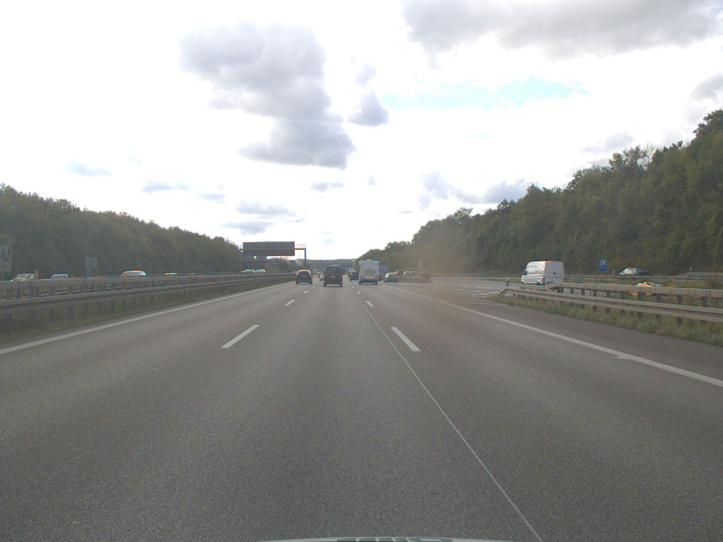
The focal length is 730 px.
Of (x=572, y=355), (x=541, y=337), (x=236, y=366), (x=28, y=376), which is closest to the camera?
(x=28, y=376)

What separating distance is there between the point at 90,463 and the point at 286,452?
155 cm

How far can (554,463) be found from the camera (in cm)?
595

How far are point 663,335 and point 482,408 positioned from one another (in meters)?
12.3

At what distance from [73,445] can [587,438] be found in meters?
4.61

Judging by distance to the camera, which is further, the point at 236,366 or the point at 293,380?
the point at 236,366

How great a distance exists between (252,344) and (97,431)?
8.03m

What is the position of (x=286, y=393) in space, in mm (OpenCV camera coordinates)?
(-953, 1473, 9214)

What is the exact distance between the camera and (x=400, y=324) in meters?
21.1

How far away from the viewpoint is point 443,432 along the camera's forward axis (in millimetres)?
7048

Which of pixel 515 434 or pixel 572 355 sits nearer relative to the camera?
pixel 515 434

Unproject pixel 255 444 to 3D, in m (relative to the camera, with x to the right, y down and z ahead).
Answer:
(-0.93, 1.45, 6.40)

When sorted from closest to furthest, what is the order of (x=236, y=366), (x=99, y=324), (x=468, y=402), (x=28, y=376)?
(x=468, y=402) → (x=28, y=376) → (x=236, y=366) → (x=99, y=324)

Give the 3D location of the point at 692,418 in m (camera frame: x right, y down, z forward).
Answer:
(3.53, 1.50, 7.82)

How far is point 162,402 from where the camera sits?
329 inches

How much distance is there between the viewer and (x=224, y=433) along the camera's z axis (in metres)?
6.89

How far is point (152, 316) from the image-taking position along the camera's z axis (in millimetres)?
23818

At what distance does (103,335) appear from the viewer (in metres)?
16.8

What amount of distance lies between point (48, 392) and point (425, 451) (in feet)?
16.8

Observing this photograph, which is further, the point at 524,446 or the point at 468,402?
the point at 468,402

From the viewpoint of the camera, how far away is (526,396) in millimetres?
9175

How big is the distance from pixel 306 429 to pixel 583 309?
821 inches

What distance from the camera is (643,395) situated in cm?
927
